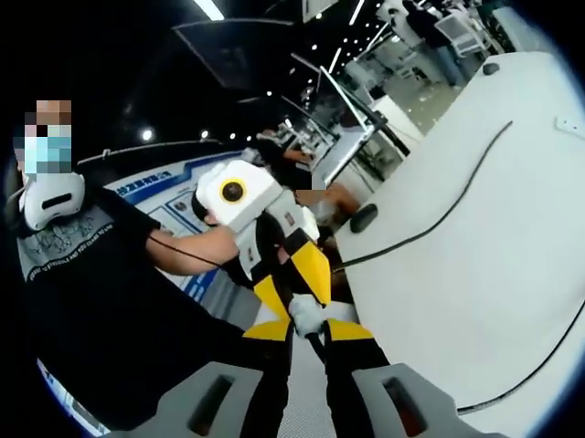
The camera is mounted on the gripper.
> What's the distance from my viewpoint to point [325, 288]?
It's 14.4 cm away.
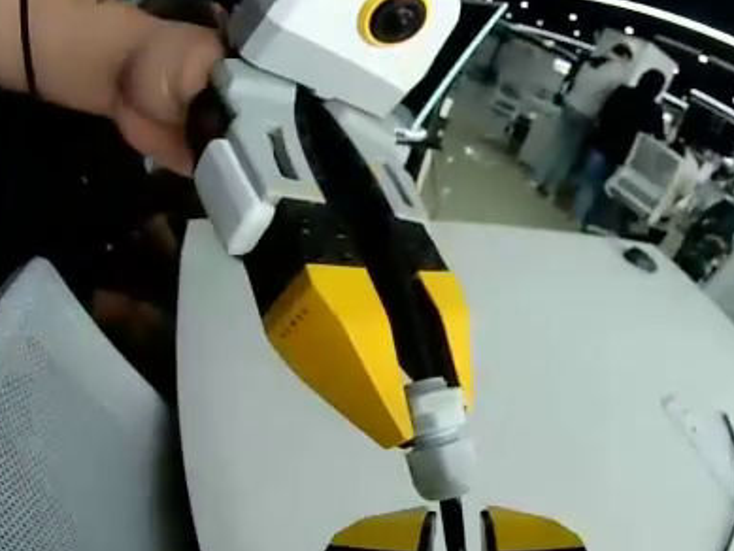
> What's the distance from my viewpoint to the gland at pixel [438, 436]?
It's 9.5 cm away.
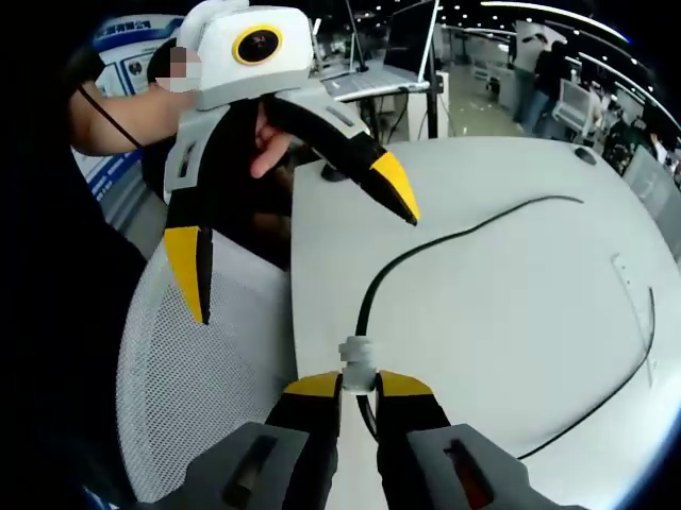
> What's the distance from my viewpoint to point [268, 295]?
It's 30.4 cm away.
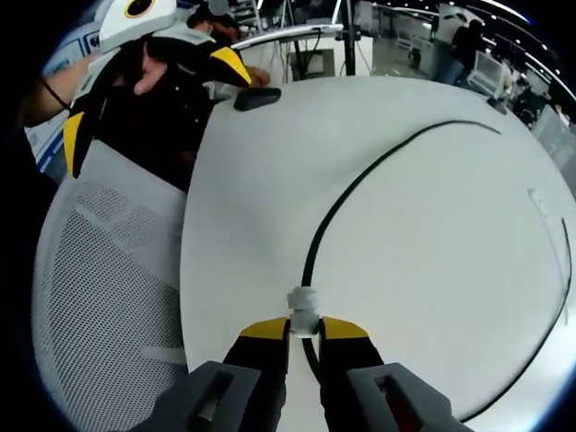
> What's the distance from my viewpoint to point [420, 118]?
It's 26.4 cm away.
